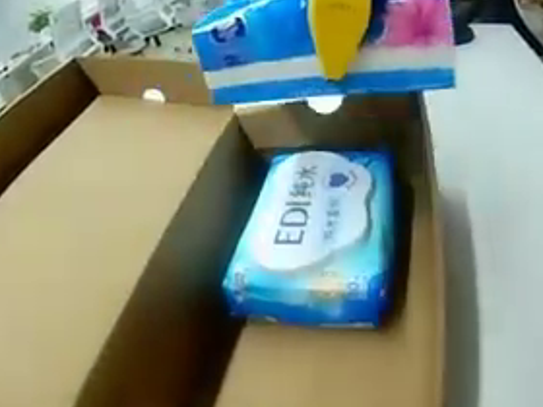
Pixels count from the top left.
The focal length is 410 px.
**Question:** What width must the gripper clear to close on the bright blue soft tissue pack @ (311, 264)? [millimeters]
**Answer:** 96 mm

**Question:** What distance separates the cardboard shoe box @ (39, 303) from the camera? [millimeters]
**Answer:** 208 mm

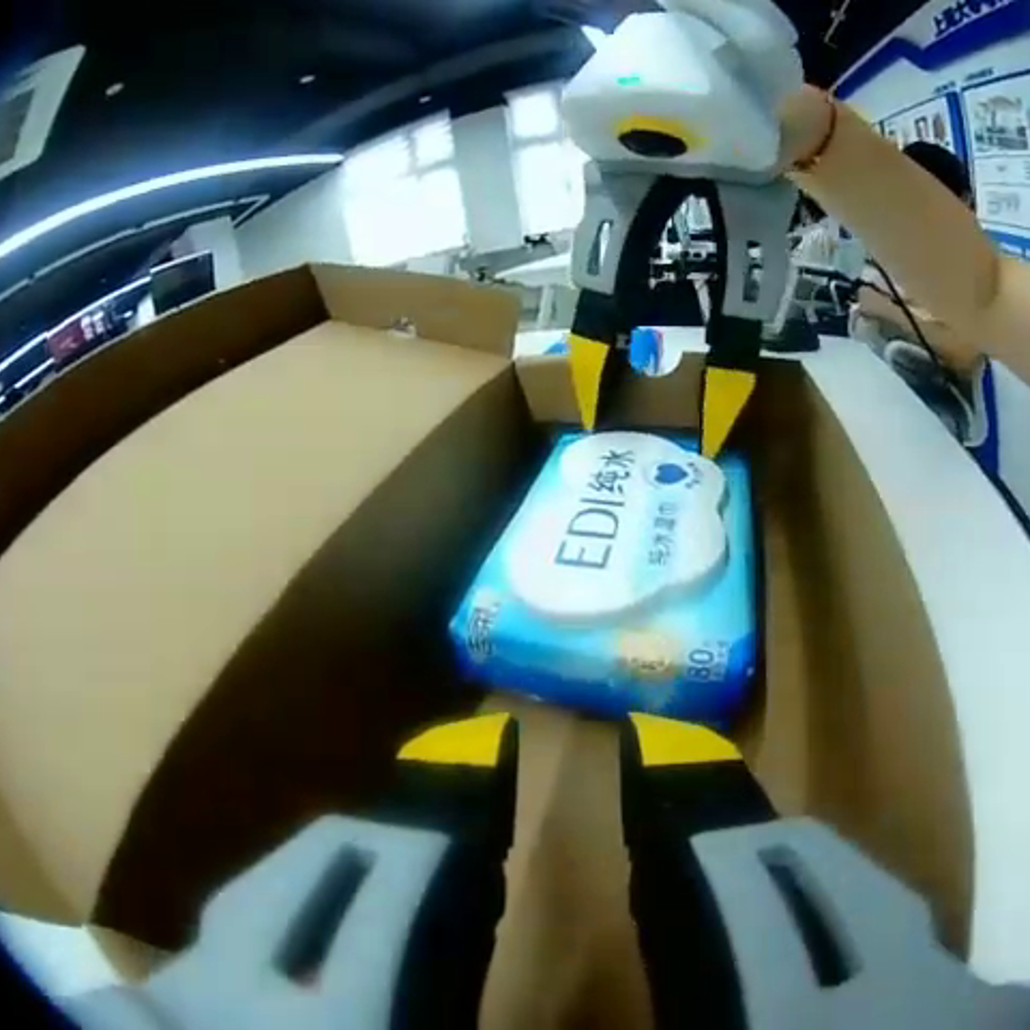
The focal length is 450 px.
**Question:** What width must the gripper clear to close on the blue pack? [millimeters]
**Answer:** 95 mm

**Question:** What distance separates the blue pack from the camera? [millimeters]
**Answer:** 139 mm

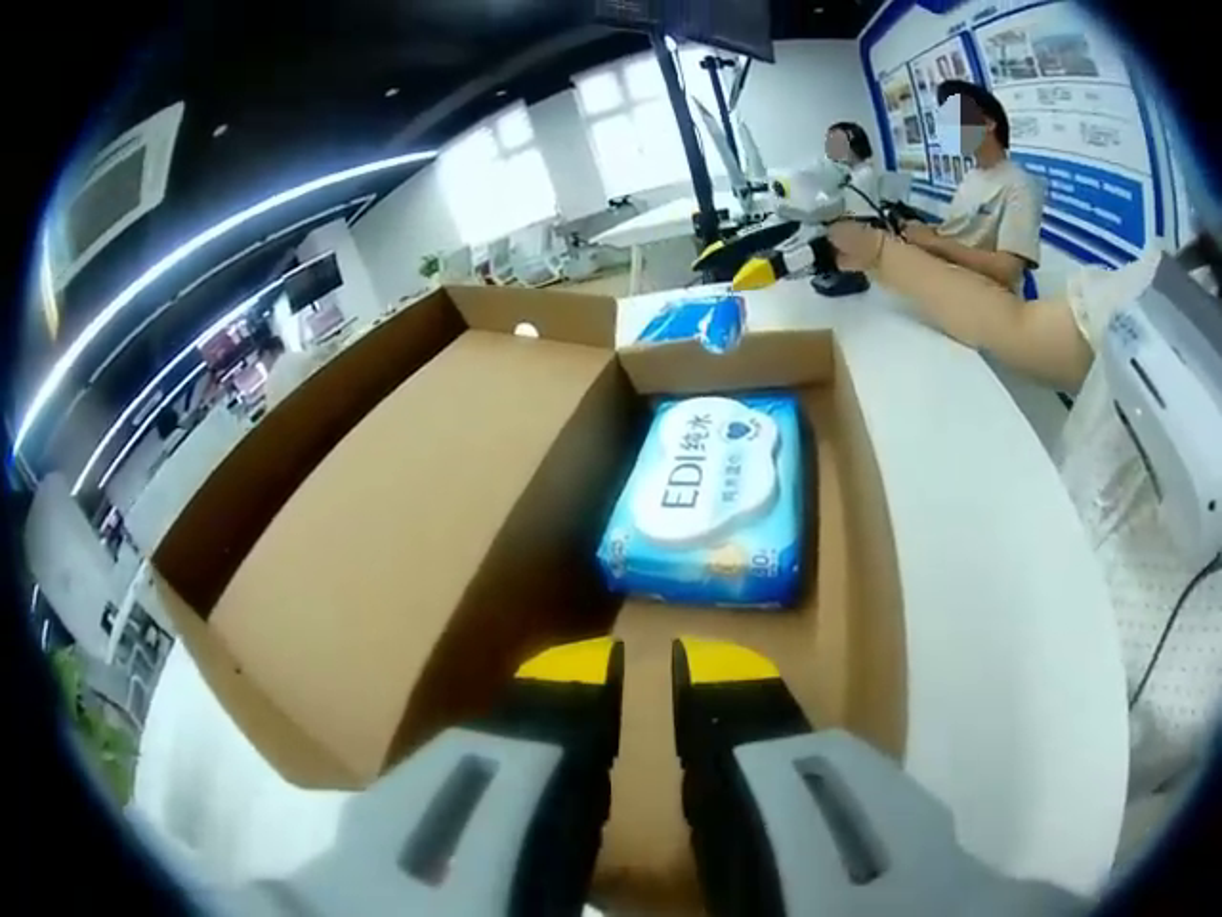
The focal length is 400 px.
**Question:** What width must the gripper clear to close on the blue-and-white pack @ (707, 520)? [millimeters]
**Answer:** 97 mm

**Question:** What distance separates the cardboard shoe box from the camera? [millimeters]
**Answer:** 155 mm

